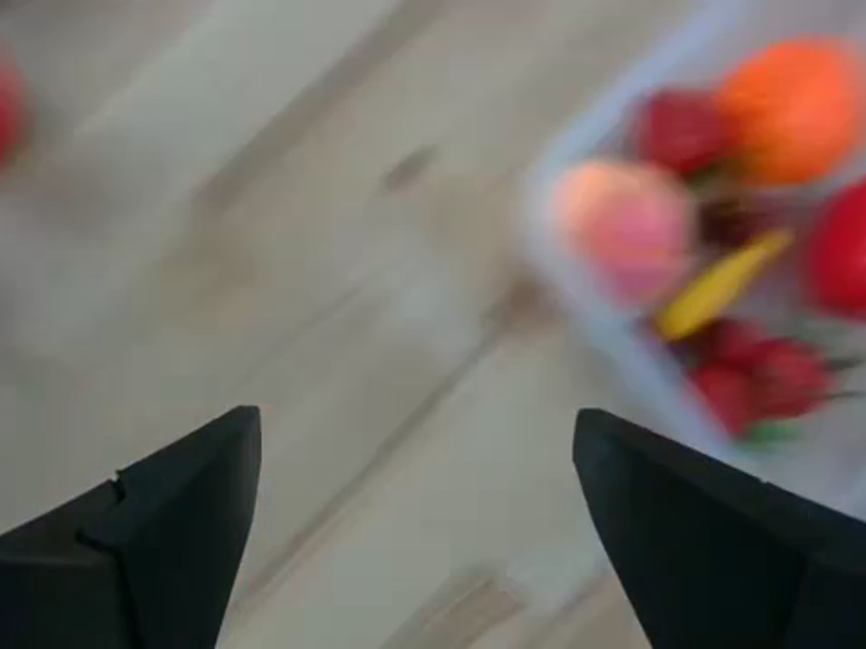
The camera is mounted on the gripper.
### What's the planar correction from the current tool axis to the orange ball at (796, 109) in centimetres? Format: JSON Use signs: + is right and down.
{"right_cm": 14, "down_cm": -6}

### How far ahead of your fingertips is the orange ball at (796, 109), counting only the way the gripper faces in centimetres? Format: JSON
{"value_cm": 12}

